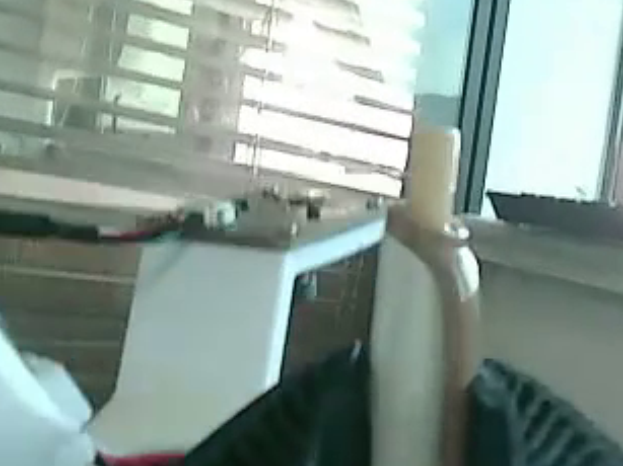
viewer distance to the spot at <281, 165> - 667 mm
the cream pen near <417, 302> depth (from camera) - 114 mm
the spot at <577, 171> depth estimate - 739 mm
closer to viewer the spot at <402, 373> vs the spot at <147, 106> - the spot at <402, 373>
